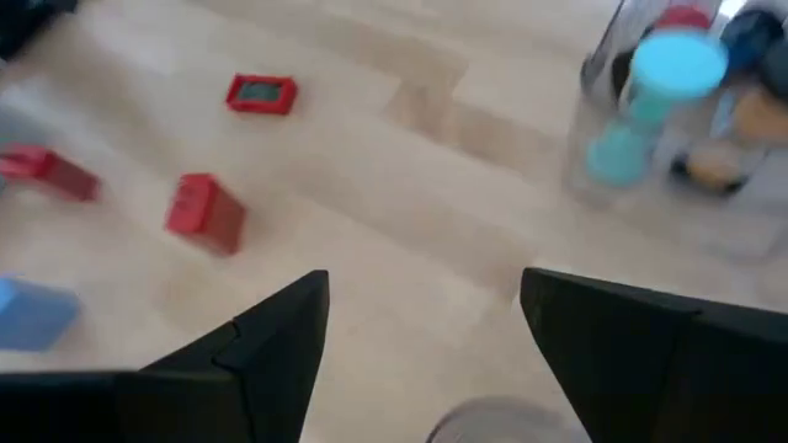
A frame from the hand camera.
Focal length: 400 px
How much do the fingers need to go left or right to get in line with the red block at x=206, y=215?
left 14.5cm
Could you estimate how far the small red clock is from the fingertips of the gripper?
about 33.1cm
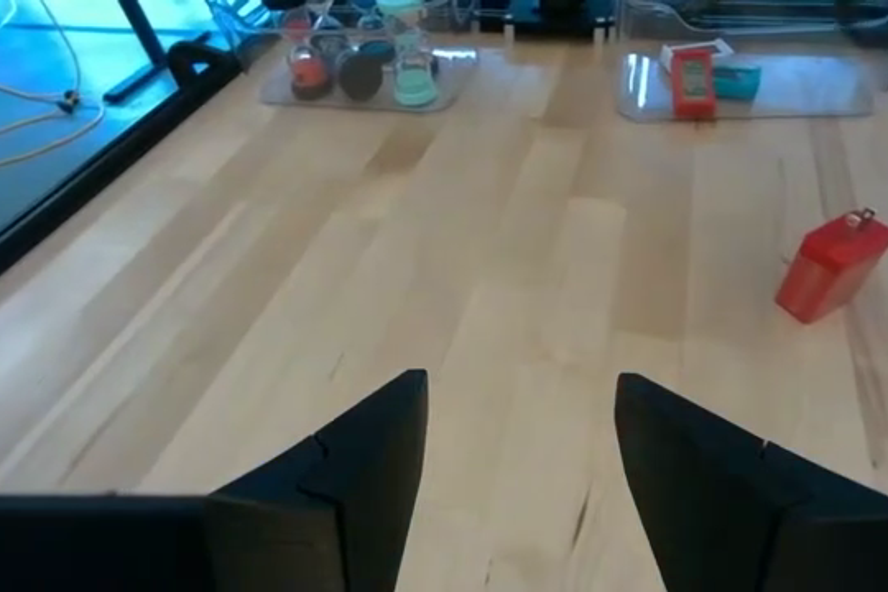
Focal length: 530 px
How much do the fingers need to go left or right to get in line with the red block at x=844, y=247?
right 19.9cm
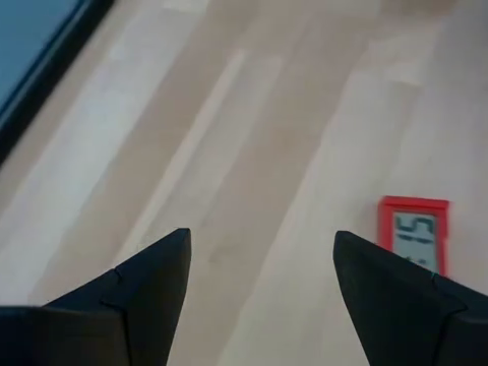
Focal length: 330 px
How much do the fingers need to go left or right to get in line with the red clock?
right 9.2cm
